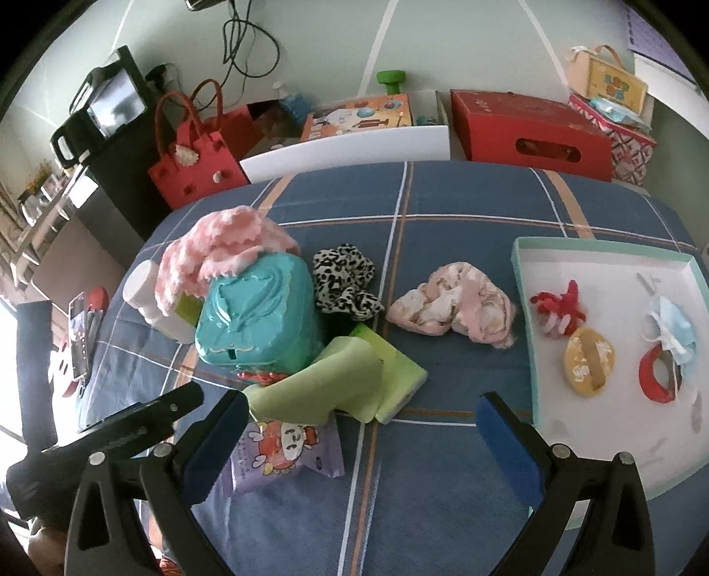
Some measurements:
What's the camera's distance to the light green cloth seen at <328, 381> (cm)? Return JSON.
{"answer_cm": 15}
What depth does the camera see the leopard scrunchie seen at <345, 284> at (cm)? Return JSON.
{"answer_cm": 22}
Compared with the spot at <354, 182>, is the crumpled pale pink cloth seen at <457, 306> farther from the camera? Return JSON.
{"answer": false}
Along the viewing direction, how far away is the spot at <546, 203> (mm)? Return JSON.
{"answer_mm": 266}
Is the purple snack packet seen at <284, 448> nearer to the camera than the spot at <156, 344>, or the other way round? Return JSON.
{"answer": "purple snack packet seen at <284, 448>"}
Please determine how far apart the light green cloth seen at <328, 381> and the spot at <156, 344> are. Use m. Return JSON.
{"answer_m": 0.29}
